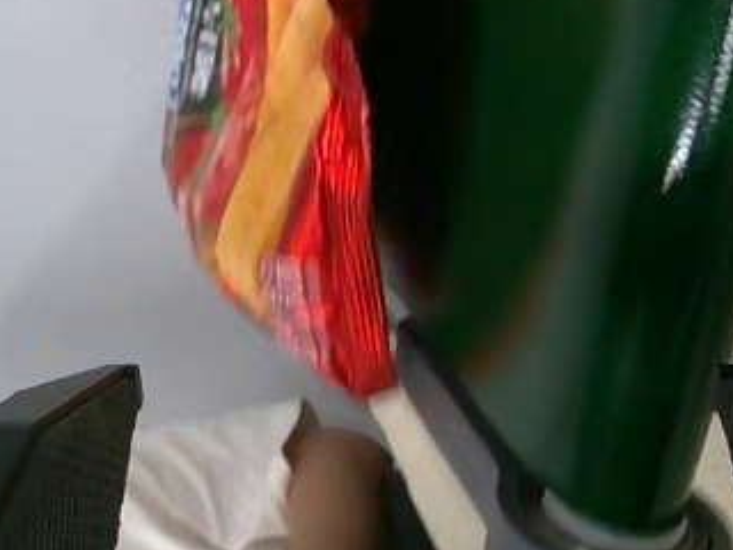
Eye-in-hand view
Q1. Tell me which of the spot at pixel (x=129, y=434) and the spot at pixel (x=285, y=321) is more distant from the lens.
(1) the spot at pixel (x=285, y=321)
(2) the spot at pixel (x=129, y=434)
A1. (1)

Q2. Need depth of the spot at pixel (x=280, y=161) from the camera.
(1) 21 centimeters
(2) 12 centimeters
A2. (1)

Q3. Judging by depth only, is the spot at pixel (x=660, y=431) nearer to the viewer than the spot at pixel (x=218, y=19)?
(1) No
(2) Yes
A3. (2)

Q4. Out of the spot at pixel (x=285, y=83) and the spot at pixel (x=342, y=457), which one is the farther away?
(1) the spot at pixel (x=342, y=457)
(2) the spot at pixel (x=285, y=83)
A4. (1)

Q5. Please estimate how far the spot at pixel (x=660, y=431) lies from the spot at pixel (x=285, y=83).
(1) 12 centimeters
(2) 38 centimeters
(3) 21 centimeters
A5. (1)

